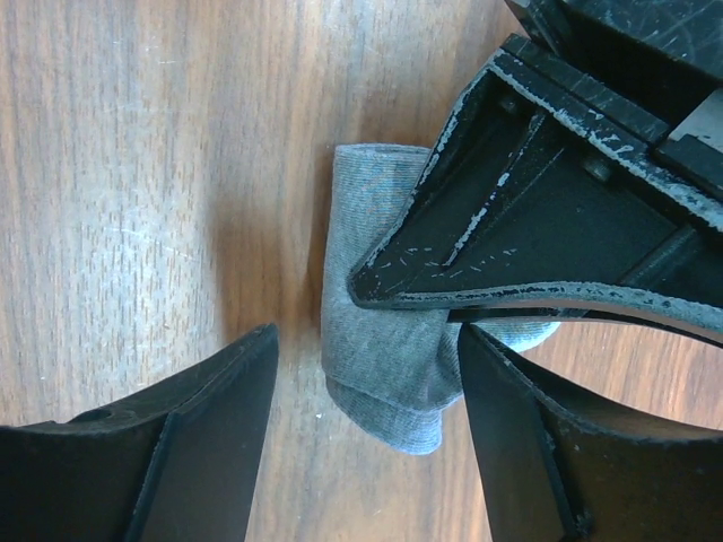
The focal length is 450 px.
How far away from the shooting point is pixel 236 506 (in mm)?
106

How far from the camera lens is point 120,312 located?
160mm

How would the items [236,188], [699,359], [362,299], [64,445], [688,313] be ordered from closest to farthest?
[64,445]
[688,313]
[362,299]
[236,188]
[699,359]

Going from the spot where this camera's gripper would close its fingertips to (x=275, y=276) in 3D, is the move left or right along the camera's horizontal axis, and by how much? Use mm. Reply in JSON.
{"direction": "left", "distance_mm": 35}

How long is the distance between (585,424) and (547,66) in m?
0.073

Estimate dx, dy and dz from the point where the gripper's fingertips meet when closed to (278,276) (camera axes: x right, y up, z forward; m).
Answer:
(-0.034, 0.019, 0.023)

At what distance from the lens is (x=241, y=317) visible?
17.2 centimetres

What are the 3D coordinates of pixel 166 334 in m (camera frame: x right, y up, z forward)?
(-0.077, -0.021, 0.166)

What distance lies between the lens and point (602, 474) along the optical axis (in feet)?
0.186

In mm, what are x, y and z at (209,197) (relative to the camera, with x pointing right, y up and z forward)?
(-58, 29, 160)

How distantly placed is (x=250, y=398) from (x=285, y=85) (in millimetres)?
109

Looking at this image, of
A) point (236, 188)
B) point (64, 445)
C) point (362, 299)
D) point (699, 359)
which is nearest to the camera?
point (64, 445)

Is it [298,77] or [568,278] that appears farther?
[298,77]

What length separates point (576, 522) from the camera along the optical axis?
0.067 metres

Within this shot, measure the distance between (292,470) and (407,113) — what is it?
15.6 centimetres

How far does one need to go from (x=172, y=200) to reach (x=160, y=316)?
43 mm

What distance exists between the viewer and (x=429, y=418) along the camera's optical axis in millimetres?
143

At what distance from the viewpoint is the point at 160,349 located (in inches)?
6.56

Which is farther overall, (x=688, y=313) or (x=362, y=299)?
(x=362, y=299)

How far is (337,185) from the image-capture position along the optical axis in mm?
151

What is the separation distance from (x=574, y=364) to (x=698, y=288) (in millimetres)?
151

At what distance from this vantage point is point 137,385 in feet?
0.549

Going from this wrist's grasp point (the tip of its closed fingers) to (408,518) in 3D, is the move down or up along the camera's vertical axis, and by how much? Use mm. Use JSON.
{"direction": "down", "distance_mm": 98}

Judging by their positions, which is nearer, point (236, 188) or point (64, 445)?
point (64, 445)

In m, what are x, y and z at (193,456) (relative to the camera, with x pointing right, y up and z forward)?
(-0.032, -0.032, 0.080)

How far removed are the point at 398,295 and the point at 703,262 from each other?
73 mm

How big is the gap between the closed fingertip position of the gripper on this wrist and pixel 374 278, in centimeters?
2.1
